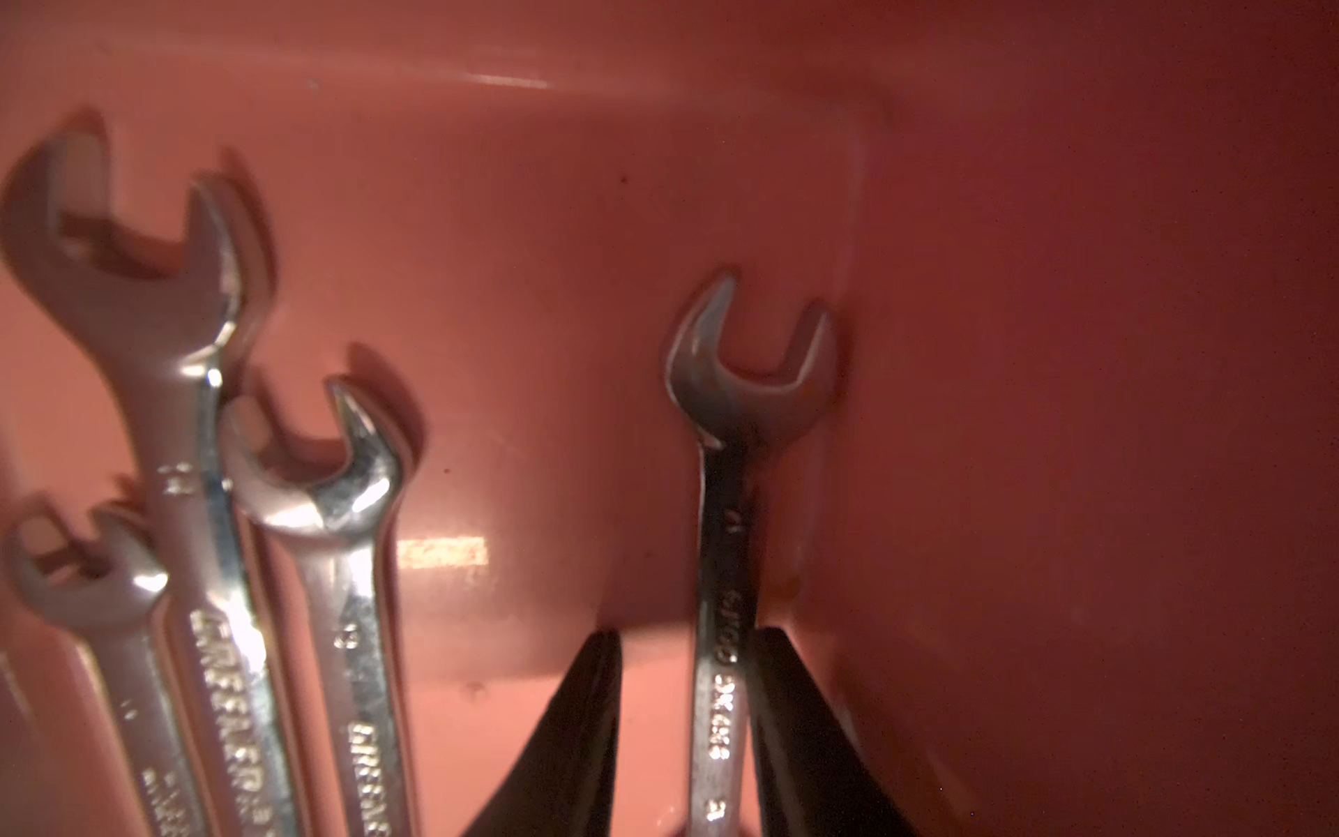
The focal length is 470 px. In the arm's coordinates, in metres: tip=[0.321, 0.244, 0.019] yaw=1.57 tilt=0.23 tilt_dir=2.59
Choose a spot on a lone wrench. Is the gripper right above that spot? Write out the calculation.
Lone wrench: at (716, 549)
Where the gripper would land: (688, 677)
Gap right in the image ≈ 0.005 m
Gap up in the image ≈ 0.027 m
Image right, in the arm's axes = (cos(yaw), sin(yaw)) = (cos(1.57), sin(1.57)) = (0.001, 1.000)
Image up, in the arm's axes = (-sin(yaw), cos(yaw)) = (-1.000, 0.001)
Move = gap right * image right + gap up * image up = 0.005 * (0.001, 1.000) + 0.027 * (-1.000, 0.001) = (-0.027, 0.005) m
Goal = tip + move = (0.321, 0.244) + (-0.027, 0.005) = (0.294, 0.249) m
Length of the move = sqrt((-0.027)^2 + 0.005^2) = 0.027 m
Lined up (within 0.02 m)? 0.027 >= 0.02, so no
